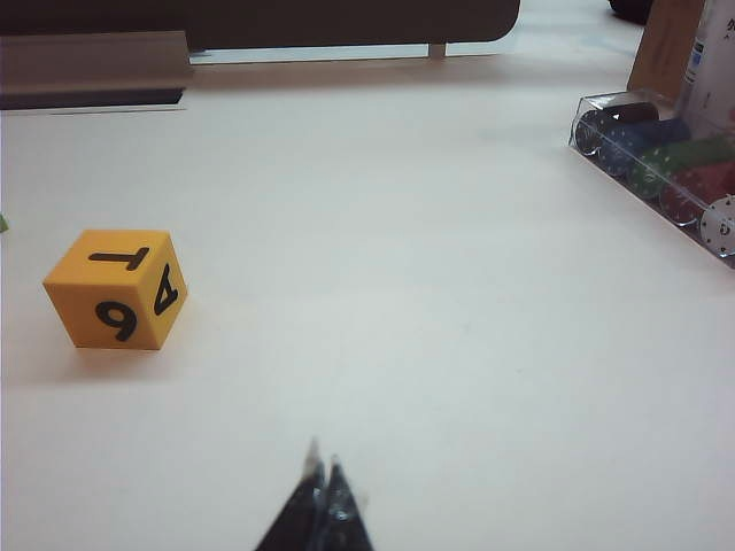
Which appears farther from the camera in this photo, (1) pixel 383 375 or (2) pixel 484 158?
(2) pixel 484 158

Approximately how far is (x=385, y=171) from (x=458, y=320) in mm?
197

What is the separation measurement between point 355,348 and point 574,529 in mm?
142

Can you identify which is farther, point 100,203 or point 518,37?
point 518,37

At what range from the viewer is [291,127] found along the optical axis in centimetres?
54.6

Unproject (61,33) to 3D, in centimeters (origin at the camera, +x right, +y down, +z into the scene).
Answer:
(-37.9, -29.1, 63.3)

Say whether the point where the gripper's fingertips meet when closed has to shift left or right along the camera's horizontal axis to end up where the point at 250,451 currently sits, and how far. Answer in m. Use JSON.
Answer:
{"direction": "left", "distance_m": 0.051}

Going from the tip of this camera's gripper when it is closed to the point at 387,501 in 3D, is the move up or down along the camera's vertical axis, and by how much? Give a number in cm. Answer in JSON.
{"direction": "down", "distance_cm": 6.4}

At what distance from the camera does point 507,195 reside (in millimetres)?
439

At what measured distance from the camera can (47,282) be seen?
27.5cm

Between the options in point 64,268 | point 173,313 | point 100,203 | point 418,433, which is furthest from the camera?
point 100,203

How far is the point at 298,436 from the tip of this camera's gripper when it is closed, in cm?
17.2

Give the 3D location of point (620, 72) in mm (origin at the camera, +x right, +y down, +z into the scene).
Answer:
(316, -257, 672)

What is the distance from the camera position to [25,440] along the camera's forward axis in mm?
258

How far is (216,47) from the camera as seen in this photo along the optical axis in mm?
679

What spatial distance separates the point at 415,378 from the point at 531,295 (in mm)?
105

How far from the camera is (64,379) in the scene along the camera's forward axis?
11.34 inches

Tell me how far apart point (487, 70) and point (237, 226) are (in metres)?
0.440

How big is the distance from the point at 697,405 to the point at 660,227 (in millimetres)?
173

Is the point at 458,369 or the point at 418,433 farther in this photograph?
the point at 458,369

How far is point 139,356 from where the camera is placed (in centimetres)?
30.1

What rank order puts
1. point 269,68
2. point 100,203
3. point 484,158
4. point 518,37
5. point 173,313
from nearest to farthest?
point 173,313, point 100,203, point 484,158, point 269,68, point 518,37

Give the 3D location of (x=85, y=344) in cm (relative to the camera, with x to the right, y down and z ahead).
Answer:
(-16.7, 4.1, 30.4)

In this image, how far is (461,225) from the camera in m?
0.405

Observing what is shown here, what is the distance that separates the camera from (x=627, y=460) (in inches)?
9.80

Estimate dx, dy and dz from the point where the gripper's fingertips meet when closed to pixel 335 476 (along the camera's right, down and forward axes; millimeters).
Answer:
(-9, 57, 147)

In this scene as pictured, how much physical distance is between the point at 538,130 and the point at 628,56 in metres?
0.298
